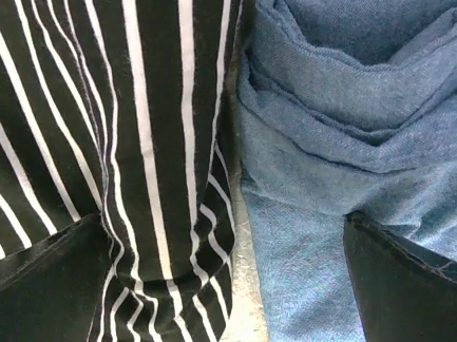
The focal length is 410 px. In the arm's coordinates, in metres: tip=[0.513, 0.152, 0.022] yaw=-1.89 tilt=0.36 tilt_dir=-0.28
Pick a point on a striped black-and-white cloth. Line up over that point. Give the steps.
Striped black-and-white cloth: at (51, 84)
Where the gripper would land: (225, 218)
Error right in the picture ≈ -0.052 m
Error up in the picture ≈ 0.052 m
Picture right, in the arm's axes = (cos(yaw), sin(yaw)) = (cos(-1.89), sin(-1.89)) = (-0.314, -0.949)
Picture up, in the arm's axes = (-sin(yaw), cos(yaw)) = (0.949, -0.314)
Move = error right × picture right + error up × picture up = -0.052 × (-0.314, -0.949) + 0.052 × (0.949, -0.314) = (0.066, 0.033) m
Goal = tip + move = (0.513, 0.152) + (0.066, 0.033) = (0.579, 0.185) m
Length of the move = √(0.066² + 0.033²) = 0.074 m
Lined up before the move (within 0.02 m)? 0.074 ≥ 0.02, so no
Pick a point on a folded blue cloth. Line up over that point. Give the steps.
Folded blue cloth: at (399, 116)
Where the gripper would land: (225, 218)
Error right in the picture ≈ 0.051 m
Error up in the picture ≈ 0.047 m
Picture right, in the arm's axes = (cos(yaw), sin(yaw)) = (cos(-1.89), sin(-1.89)) = (-0.314, -0.949)
Picture up, in the arm's axes = (-sin(yaw), cos(yaw)) = (0.949, -0.314)
Move = error right × picture right + error up × picture up = 0.051 × (-0.314, -0.949) + 0.047 × (0.949, -0.314) = (0.029, -0.063) m
Goal = tip + move = (0.513, 0.152) + (0.029, -0.063) = (0.542, 0.089) m
Length of the move = √(0.029² + (-0.063)²) = 0.069 m
Lined up before the move (within 0.02 m)? 0.069 ≥ 0.02, so no
